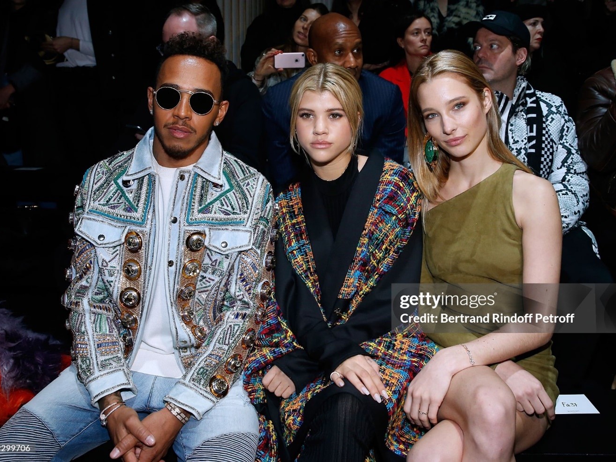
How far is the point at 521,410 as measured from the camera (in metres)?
2.30

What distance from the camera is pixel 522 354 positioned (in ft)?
8.12

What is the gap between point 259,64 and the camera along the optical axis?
14.6 feet

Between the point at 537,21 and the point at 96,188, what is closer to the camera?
the point at 96,188

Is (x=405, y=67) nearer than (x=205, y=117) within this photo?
No

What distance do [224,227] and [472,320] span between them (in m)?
1.04

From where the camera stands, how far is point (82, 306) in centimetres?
248

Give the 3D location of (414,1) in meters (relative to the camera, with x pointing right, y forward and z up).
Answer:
(0.81, 4.85, 1.74)

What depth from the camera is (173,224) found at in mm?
2546

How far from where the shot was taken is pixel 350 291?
8.47 ft

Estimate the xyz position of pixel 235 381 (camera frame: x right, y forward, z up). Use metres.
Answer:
(-0.28, 2.48, -0.58)

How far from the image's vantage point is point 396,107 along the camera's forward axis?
3.78 meters

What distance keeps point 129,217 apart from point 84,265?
25 cm

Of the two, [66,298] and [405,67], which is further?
[405,67]

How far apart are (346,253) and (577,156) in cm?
168

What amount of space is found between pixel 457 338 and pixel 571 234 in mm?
1300

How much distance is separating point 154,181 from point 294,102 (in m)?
0.69

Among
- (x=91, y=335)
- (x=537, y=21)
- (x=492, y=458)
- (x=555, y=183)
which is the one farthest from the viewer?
(x=537, y=21)

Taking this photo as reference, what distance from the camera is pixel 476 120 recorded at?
100 inches

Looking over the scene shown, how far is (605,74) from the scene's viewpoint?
362 cm

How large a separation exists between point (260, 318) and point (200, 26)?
2.18 metres

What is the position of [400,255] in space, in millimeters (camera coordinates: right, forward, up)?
(385, 2654, -101)

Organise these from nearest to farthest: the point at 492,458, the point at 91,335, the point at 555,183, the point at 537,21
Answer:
the point at 492,458 < the point at 91,335 < the point at 555,183 < the point at 537,21
